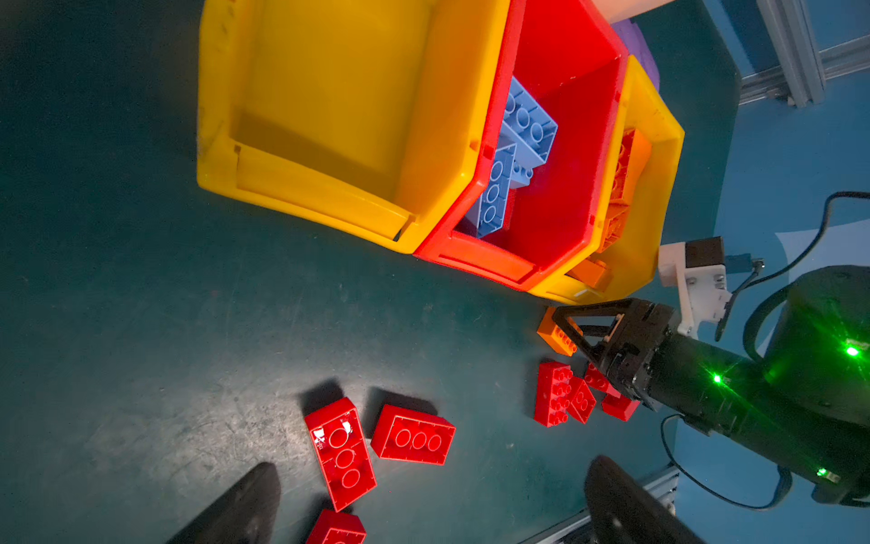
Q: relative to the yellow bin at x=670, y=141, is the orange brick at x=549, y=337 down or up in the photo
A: down
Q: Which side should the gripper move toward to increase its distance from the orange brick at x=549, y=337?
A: left
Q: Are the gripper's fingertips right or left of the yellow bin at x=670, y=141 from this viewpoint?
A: left
